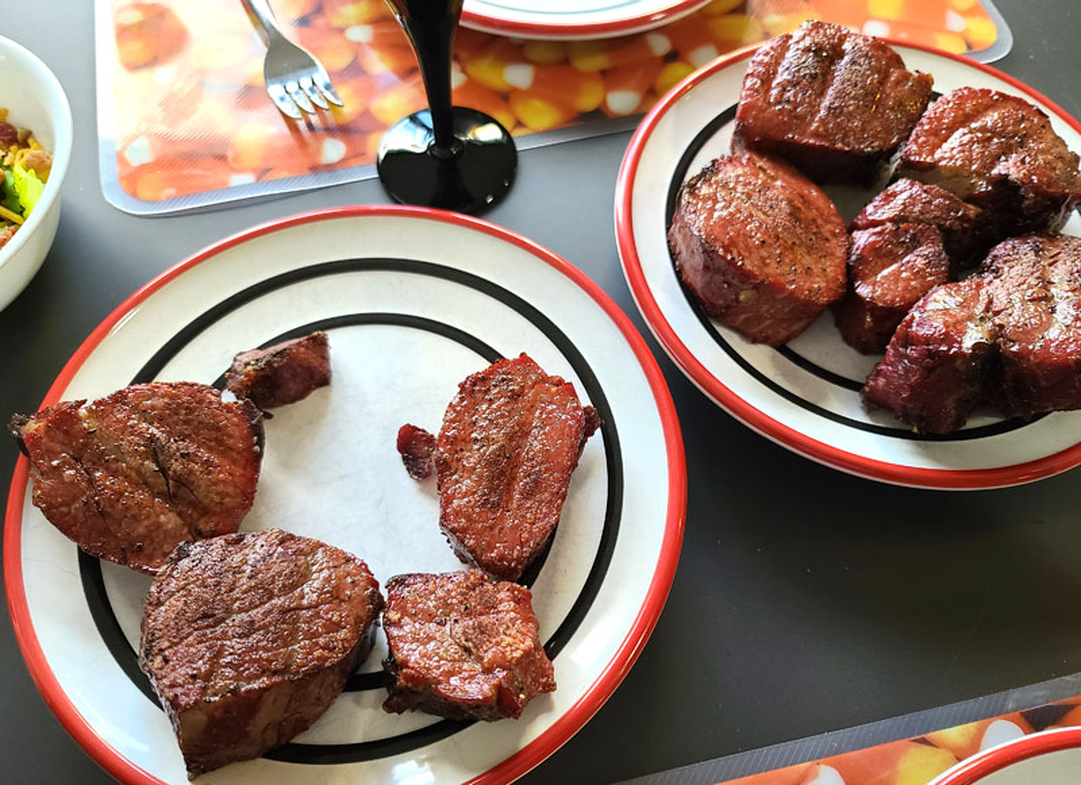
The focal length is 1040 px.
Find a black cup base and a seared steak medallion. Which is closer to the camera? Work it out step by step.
Black cup base: at (447, 170), depth ≈ 47.9 cm
Seared steak medallion: at (143, 469), depth ≈ 36.5 cm
Compare the depths: 36.5 < 47.9
Answer: seared steak medallion
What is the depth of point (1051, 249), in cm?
39.9
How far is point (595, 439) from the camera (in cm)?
38.8
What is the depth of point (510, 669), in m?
0.33
